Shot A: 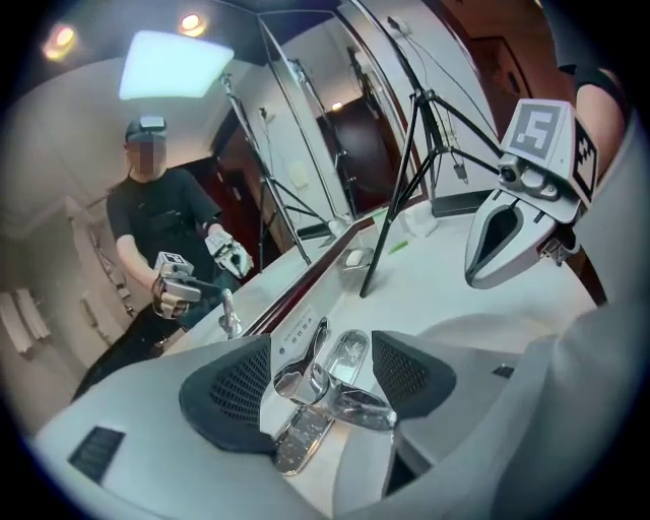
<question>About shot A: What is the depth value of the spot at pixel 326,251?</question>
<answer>Roughly 14.7 inches.</answer>
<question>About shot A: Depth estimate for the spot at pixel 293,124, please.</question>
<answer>Roughly 26.6 inches.</answer>
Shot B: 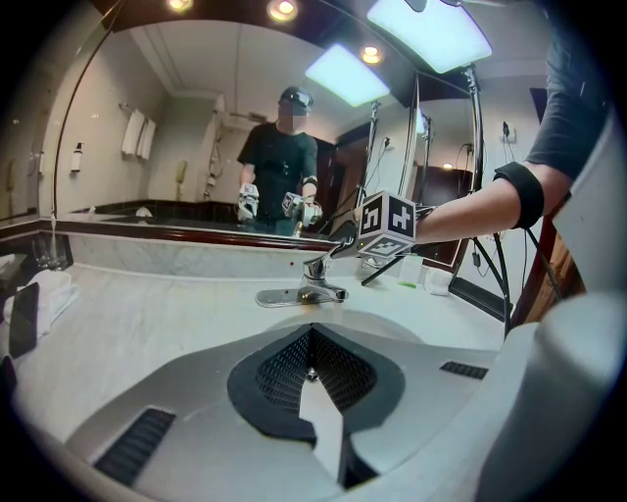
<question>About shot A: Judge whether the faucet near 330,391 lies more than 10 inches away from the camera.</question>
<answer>No.</answer>
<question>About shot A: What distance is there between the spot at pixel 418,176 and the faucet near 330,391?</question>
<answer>Roughly 16.4 inches.</answer>
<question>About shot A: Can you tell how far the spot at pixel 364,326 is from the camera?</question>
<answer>Roughly 11.6 inches.</answer>
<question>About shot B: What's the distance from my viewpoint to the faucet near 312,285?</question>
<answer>Roughly 13.1 inches.</answer>
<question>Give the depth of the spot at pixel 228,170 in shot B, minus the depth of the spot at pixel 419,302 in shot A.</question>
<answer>55.0 inches.</answer>
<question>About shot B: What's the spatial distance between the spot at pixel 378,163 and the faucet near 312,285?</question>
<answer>Roughly 44.2 inches.</answer>
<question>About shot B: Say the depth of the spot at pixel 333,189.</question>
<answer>Roughly 75.4 inches.</answer>
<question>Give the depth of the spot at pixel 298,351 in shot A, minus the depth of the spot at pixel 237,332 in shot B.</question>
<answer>1.7 inches.</answer>
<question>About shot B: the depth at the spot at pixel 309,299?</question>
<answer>Roughly 14.6 inches.</answer>
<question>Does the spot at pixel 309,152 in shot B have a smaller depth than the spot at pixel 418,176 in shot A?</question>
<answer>No.</answer>
